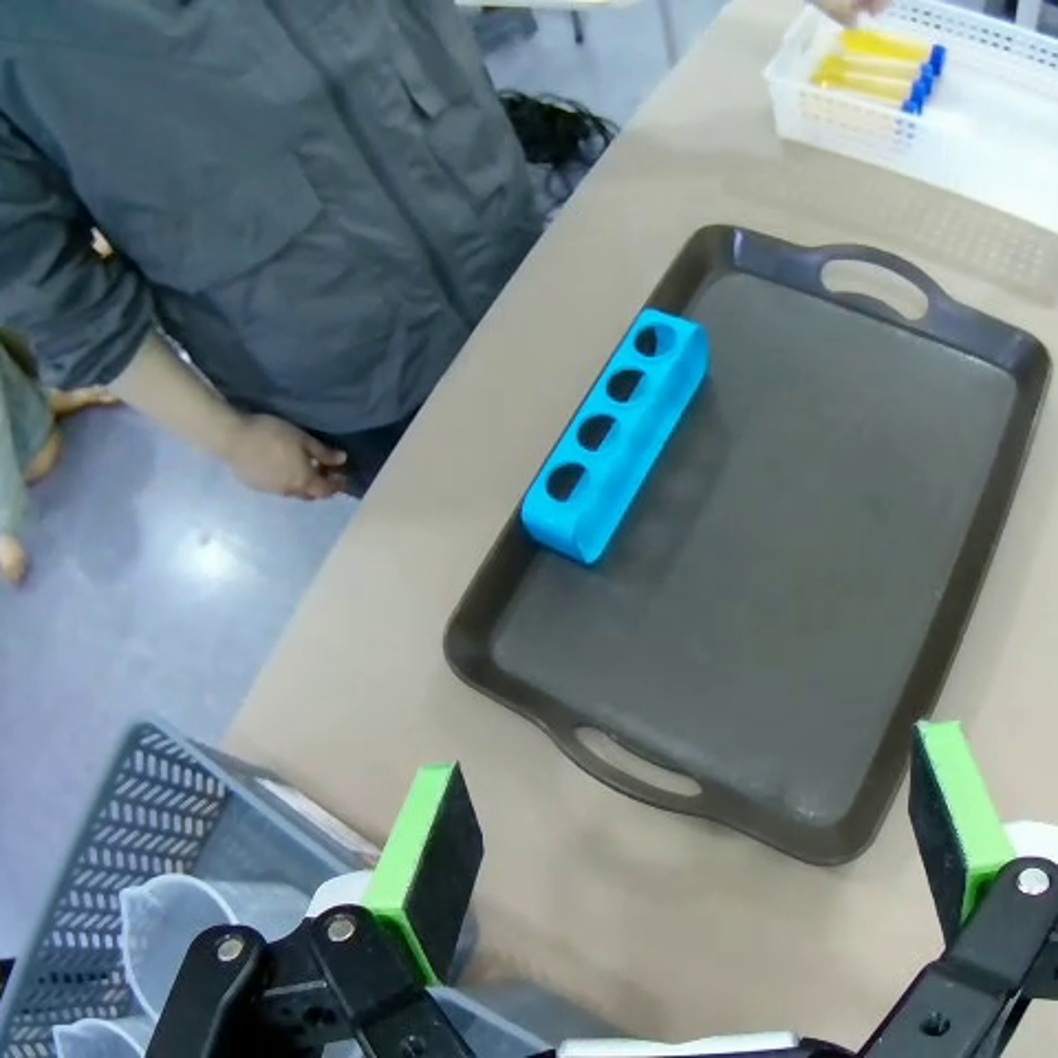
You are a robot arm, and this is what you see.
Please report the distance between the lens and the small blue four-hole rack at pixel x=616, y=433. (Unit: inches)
19.5
